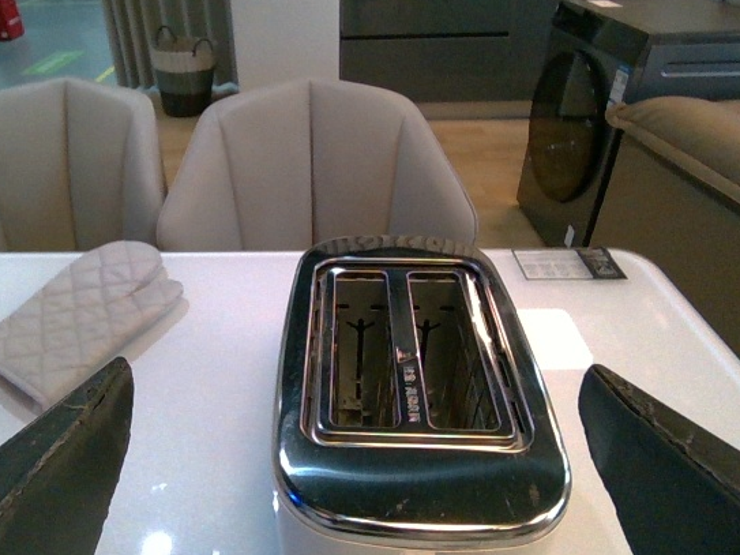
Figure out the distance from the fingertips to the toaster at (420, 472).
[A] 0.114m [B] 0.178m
B
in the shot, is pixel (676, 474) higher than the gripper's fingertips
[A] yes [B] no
B
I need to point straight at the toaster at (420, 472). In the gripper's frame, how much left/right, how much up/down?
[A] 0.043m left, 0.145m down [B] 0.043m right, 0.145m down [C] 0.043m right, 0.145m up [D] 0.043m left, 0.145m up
B
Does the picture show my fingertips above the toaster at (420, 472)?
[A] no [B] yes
B
